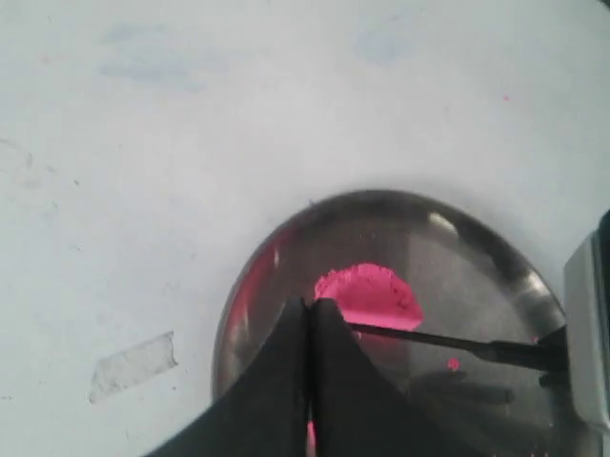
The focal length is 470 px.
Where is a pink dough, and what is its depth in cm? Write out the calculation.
Location: (372, 295)
Opposite edges: (314, 287), (415, 300)
Apparent span = √((415 - 314)² + (300 - 287)²) = 102 px
Real span ≈ 6.7 cm
Depth = focal length × real span / apparent span = 470 × 6.7 / 102 = 30.9 cm
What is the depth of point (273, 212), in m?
0.344
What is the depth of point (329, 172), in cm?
37.2
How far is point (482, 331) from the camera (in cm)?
34.0
